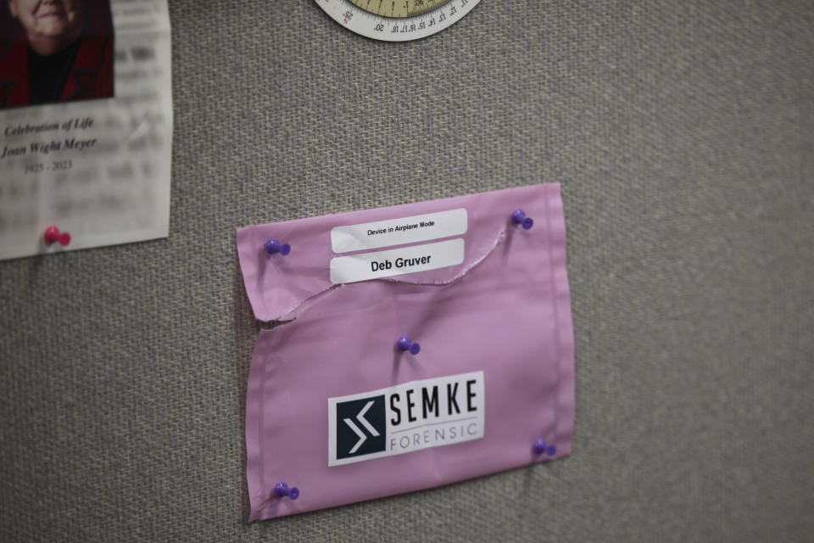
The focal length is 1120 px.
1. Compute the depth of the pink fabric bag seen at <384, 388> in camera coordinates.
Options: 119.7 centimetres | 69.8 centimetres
69.8 centimetres
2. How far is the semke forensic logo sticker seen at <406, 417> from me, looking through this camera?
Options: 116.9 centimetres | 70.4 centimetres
70.4 centimetres
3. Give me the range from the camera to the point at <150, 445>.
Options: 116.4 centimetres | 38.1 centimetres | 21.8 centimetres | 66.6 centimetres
66.6 centimetres
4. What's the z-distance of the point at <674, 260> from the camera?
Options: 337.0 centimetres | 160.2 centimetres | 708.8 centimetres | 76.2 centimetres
76.2 centimetres
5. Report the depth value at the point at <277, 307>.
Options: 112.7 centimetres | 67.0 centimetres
67.0 centimetres
